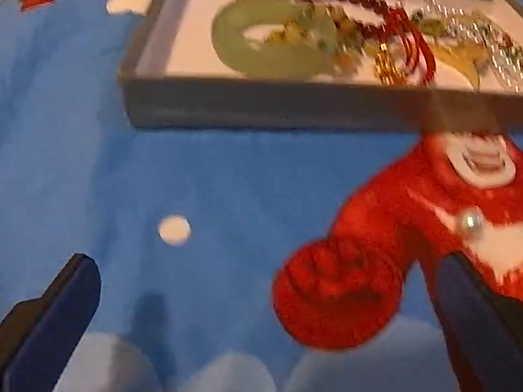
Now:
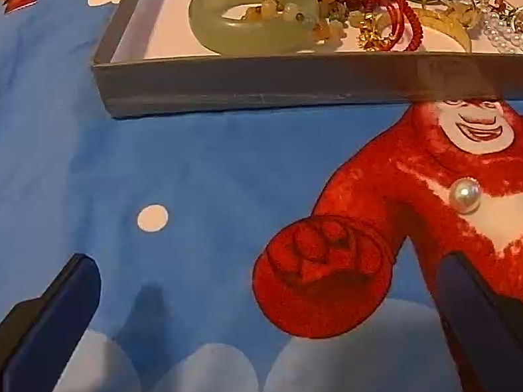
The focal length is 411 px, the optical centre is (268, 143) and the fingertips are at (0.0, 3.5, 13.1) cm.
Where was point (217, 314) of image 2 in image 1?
[237, 325]
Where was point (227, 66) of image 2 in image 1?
[249, 86]
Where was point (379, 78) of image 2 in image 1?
[392, 108]
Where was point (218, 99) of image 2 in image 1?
[239, 118]
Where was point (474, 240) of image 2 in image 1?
[477, 266]
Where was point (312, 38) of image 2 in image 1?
[331, 65]
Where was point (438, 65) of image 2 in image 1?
[448, 100]
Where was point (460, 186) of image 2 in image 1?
[465, 215]
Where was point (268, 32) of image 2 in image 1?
[290, 56]
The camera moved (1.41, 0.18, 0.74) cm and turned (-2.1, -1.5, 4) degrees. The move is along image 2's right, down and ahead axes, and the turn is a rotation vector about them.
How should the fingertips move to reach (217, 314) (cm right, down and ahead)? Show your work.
Same point in image 1: (237, 325)
Lens distortion: significant, but it mostly cancels in the depth
With the camera's turn undone = (237, 325) rotated by (2.1, 1.5, -4) degrees = (260, 308)
Shift in x = 260 − 217 = 43 px
Pixels from centre = 260 − 268 = -8 px
Depth = (focal length × move right − pixels from centre × move ahead) ÷ shift = (411 × 1.41 − (-8) × 0.74) ÷ 43 = (579.51 − (-5.92)) ÷ 43 = 585.43 ÷ 43 = 13.6 cm
Right of the camera ≈ -1.8 cm
Down from the camera ≈ 6.1 cm
Offset = (right, down, depth) − fingertips = (-1.8, 6.1, 13.6) − (0.0, 3.5, 13.1) = (-1.8, 2.6, 0.5) cm
Between the fingers? no
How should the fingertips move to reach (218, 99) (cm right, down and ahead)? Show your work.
Same point in image 1: (239, 118)
Lens distortion: small
With the camera's turn undone = (239, 118) rotated by (2.1, 1.5, -4) degrees = (248, 105)
Shift in x = 248 − 218 = 30 px
Pixels from centre = 248 − 268 = -20 px
Depth = (focal length × move right − pixels from centre × move ahead) ÷ shift = (411 × 1.41 − (-20) × 0.74) ÷ 30 = (579.51 − (-14.8)) ÷ 30 = 594.31 ÷ 30 = 19.8 cm
Right of the camera = (x − centre x) × depth ÷ focal length = (218 − 268) × 19.8 ÷ 411 = -2.4 cm
Down from the camera = (y − centre y) × depth ÷ focal length = (99 − 143) × 19.8 ÷ 411 = -2.1 cm
Offset = (right, down, depth) − fingertips = (-2.4, -2.1, 19.8) − (0.0, 3.5, 13.1) = (-2.4, -5.6, 6.7) cm
Between the fingers? no
